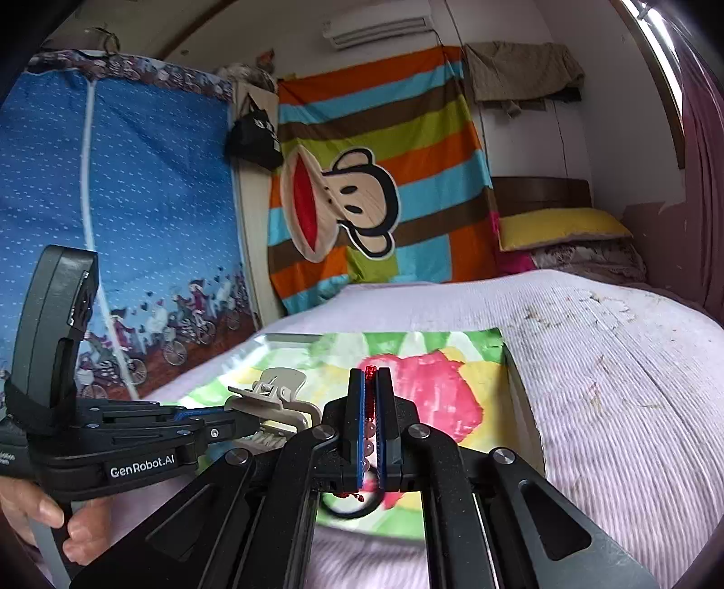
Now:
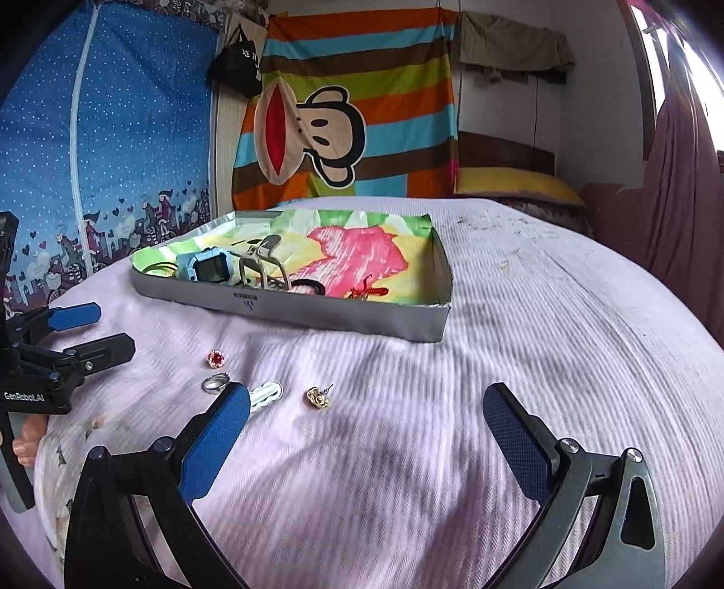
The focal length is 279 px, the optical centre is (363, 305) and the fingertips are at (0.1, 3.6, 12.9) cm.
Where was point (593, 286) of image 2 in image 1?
[688, 409]
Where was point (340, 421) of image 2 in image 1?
out of view
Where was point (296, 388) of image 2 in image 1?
out of view
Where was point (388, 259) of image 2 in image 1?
[457, 406]
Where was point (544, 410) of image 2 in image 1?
out of view
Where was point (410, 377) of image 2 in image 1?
out of view
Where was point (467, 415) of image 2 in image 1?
out of view
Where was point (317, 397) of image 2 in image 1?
out of view
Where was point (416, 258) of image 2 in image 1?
[490, 398]
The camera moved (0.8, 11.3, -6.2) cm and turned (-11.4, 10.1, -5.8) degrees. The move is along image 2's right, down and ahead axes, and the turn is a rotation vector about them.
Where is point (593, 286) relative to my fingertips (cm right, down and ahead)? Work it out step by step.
Match in image 1: (688, 409)
Lens distortion: too large to triangulate
Depth by eye: about 22.3 cm
Right of the camera: about 24.7 cm
Down from the camera: about -2.1 cm
From the fingertips = (right, down, depth) - fingertips = (24.7, -2.1, 22.3) - (0.1, 3.6, 12.9) = (24.6, -5.7, 9.4) cm
Is that point where the fingertips would close? no
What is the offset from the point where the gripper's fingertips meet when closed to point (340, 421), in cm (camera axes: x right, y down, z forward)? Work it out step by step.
Match in image 1: out of view, so can't triangulate
Depth by eye: about 14.7 cm
Right of the camera: about -1.3 cm
Down from the camera: about 6.5 cm
From the fingertips = (right, down, depth) - fingertips = (-1.3, 6.5, 14.7) - (0.1, 3.6, 12.9) = (-1.4, 2.9, 1.8) cm
Is that point where the fingertips would close? no
